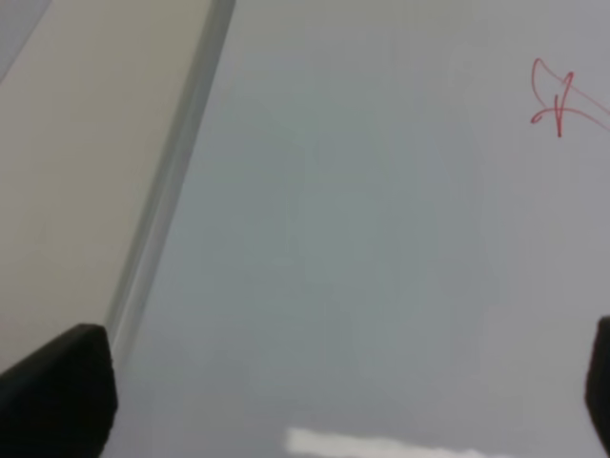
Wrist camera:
1. Which object, point 487,108 or point 484,269, has more distance to the camera? Answer in JSON.
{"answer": "point 487,108"}
2. Can you estimate how far point 484,269 is from point 571,217, in cm? Round it. Answer in JSON.
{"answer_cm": 8}
3. How far off is point 538,112 from whoever took this picture, in cm? Round it. Answer in JSON.
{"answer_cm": 47}
4. From where this photo was taken, how far away is point 67,162, in cm? Round it. Answer in JSON.
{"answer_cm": 41}
5. What's the depth to point 304,377, in cm? Round it. Answer in JSON.
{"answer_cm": 33}
6. So is point 265,215 further from the camera than 80 cm, would you say? Answer in JSON.
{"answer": false}
